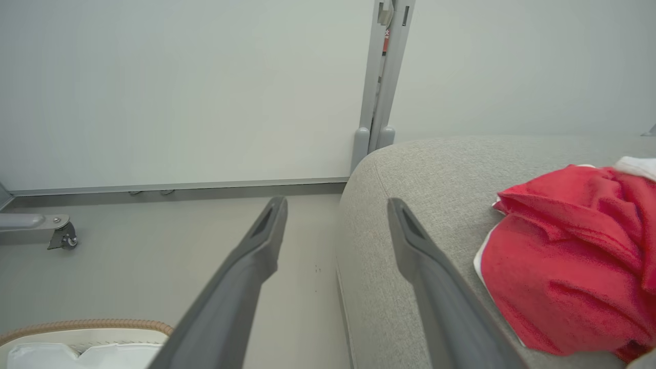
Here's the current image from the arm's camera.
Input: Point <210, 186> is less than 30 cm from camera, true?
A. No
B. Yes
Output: A
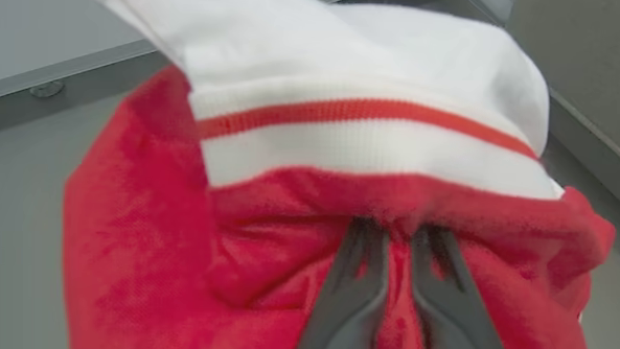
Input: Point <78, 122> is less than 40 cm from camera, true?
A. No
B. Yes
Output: A
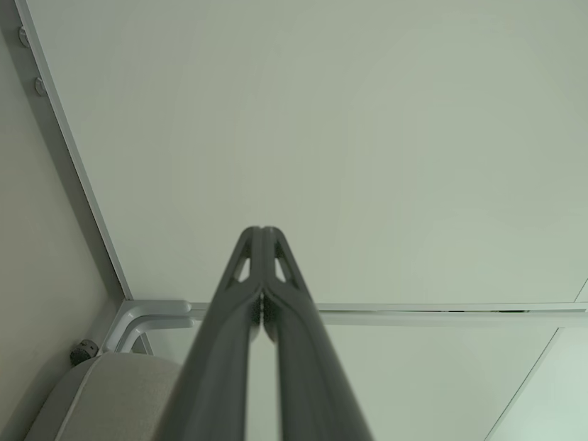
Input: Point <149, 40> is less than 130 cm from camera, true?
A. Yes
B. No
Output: A
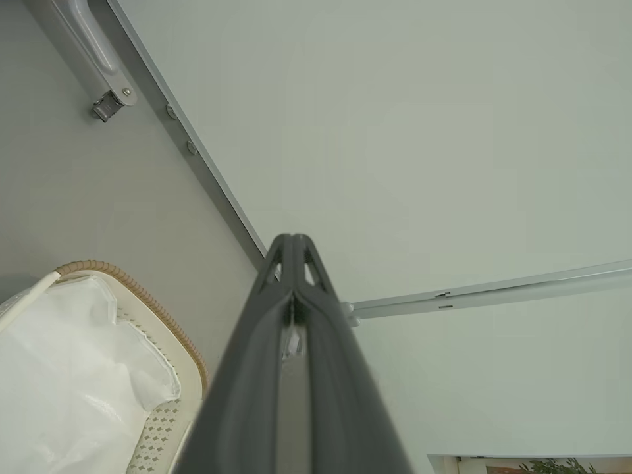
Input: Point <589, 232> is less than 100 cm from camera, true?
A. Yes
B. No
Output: A
